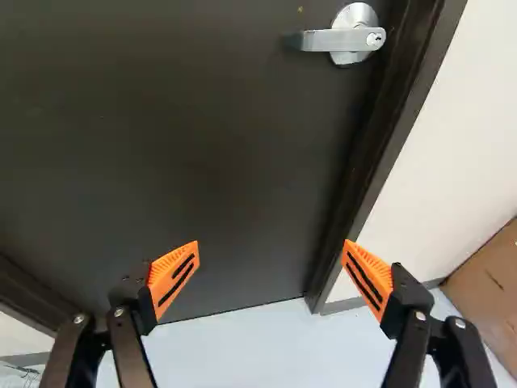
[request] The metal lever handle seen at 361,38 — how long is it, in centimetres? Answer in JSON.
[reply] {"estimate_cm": 14.2}
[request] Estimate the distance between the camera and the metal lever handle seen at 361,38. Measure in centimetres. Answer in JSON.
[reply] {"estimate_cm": 26.0}
